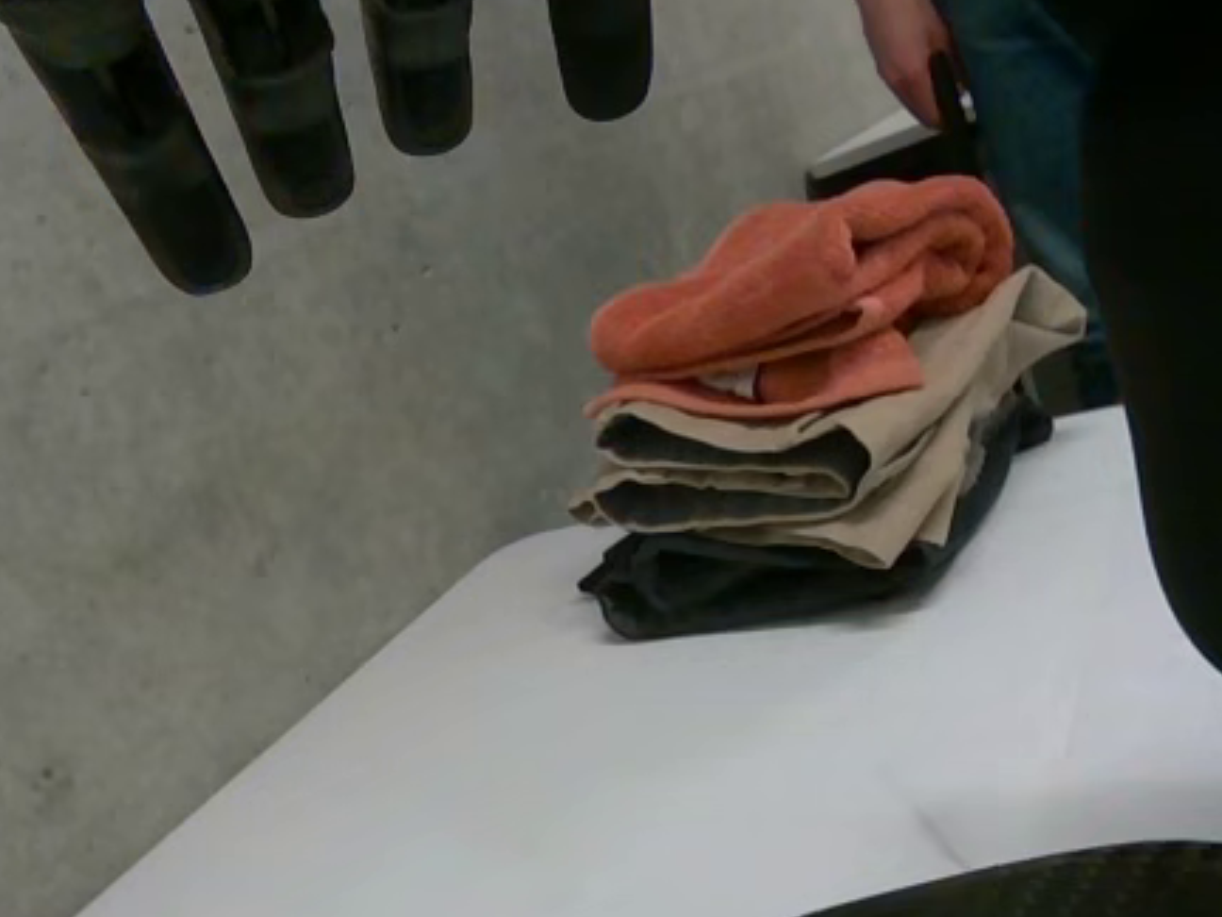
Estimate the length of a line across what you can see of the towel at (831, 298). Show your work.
True size ≈ 23.7 cm
Opposite edges: (596, 349), (1011, 260)
Size in the image = √((1011 − 596)² + (349 − 260)²) = 424 px
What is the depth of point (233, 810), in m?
0.689
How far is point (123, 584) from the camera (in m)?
0.697
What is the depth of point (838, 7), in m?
1.966
